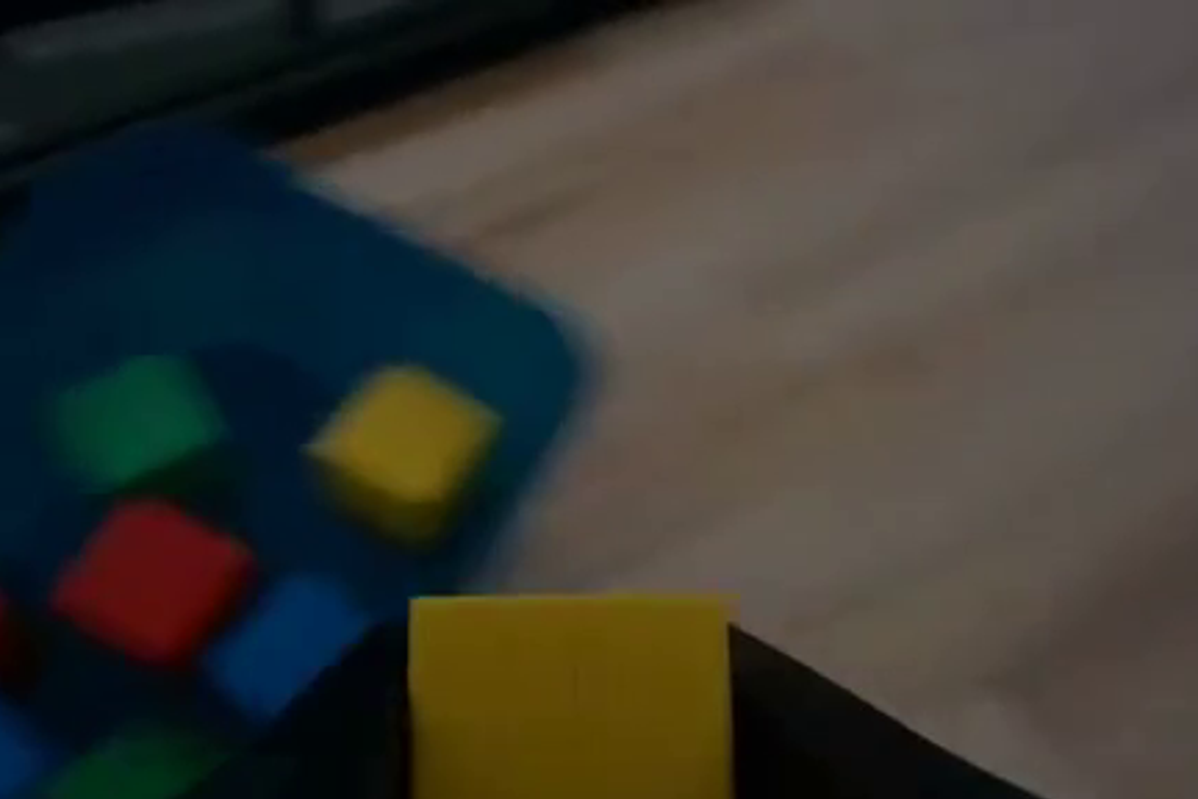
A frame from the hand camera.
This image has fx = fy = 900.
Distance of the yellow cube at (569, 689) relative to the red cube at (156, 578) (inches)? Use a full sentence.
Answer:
As the crow flies, the red cube at (156, 578) to the yellow cube at (569, 689) is 5.2 in.
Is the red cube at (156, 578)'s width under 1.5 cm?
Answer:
no
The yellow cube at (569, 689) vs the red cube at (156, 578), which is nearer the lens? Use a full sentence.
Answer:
Of the yellow cube at (569, 689) and the red cube at (156, 578), the one in front from the camera's view is the yellow cube.
